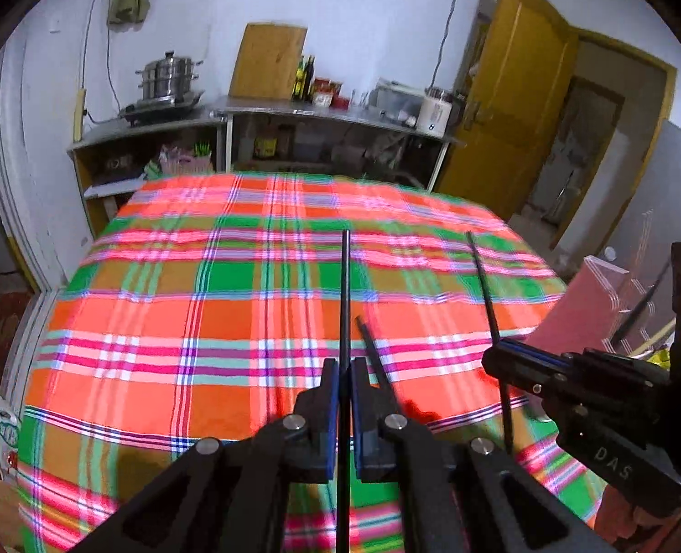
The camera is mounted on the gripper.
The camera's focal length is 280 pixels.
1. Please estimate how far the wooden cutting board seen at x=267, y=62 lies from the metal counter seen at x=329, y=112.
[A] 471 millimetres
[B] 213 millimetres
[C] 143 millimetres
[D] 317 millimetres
A
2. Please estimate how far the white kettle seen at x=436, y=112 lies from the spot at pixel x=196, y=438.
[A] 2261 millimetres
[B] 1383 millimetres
B
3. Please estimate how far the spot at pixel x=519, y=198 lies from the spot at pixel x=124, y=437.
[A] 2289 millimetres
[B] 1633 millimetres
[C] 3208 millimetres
A
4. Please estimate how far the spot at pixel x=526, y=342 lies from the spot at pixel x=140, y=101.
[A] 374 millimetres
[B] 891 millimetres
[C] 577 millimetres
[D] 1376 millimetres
D
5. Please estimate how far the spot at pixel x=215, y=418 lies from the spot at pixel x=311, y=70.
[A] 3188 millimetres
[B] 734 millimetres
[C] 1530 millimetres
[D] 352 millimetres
C
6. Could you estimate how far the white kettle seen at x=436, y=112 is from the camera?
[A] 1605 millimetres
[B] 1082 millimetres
B
